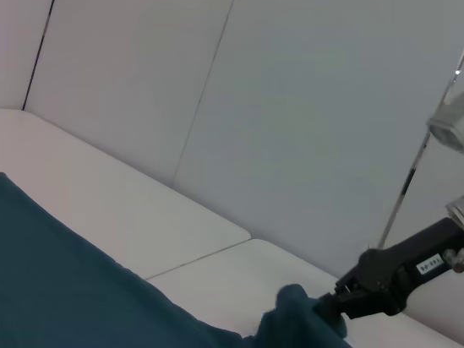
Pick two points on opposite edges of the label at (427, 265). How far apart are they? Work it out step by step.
Actual size: about 2.4 cm
Edges: (418, 271), (440, 258)
Apparent size = sqrt((440 - 418)^2 + (271 - 258)^2) = 26 px
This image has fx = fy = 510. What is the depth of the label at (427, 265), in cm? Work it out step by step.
Distance = focal length * actual size / apparent size = 510 * 2.4 / 26 = 47.1 cm
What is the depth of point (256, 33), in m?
0.88
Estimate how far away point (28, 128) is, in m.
0.98
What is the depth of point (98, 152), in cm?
100.5
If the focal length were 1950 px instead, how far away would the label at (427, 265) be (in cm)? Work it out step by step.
Distance = focal length * actual size / apparent size = 1950 * 2.4 / 26 = 180.0 cm
